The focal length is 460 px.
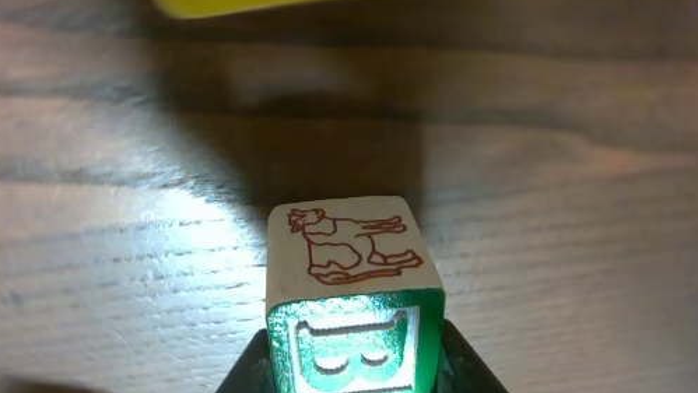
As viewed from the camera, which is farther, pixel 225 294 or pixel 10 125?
pixel 225 294

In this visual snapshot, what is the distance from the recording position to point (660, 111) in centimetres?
9.9

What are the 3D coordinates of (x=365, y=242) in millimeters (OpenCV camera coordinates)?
(3, 9, 87)

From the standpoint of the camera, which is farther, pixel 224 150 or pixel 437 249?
pixel 437 249

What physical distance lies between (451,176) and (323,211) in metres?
0.029

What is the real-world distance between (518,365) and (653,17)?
0.100 metres

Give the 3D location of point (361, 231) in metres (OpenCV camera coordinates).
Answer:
(0.002, 0.007, 0.090)

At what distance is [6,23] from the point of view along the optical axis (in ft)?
0.243

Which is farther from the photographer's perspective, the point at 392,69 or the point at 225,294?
the point at 225,294

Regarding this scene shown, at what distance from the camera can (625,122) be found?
0.325 ft

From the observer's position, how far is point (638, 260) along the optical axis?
121 mm

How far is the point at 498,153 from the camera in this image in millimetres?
99

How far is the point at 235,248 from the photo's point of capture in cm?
10.3

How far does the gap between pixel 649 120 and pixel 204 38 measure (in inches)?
3.71

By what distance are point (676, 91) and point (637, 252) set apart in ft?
0.145

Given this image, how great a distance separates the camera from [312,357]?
8.1 cm

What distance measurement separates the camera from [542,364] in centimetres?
13.9

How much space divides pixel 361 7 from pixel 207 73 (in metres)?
0.030

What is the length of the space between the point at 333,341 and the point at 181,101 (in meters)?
0.052

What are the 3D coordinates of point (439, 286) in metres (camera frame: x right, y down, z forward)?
(0.016, 0.015, 0.078)

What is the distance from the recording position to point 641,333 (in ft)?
0.451
